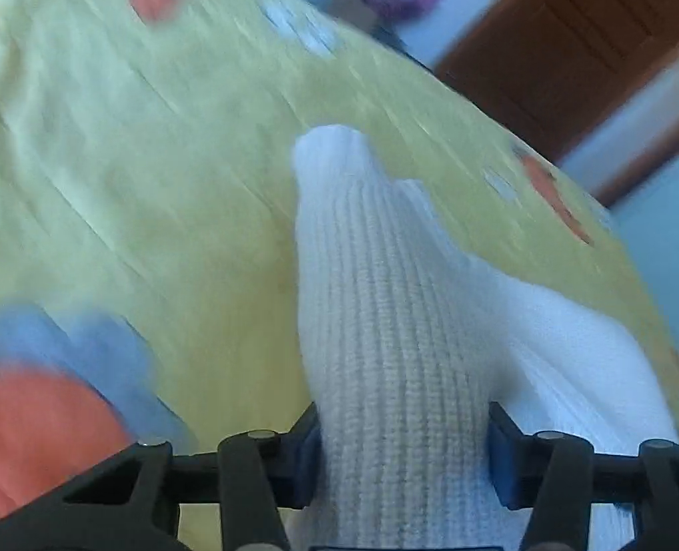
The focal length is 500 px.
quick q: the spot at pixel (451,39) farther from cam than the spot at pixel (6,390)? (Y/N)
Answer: Y
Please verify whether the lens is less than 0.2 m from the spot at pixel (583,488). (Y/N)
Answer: Y
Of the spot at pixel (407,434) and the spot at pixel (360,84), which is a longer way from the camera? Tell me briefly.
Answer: The spot at pixel (360,84) is deeper.
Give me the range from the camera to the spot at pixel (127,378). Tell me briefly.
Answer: It's roughly 0.193 m from the lens.
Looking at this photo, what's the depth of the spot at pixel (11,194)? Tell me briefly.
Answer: Approximately 0.206 m.
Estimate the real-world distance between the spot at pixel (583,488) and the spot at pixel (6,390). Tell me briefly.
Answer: The distance is about 0.197 m.
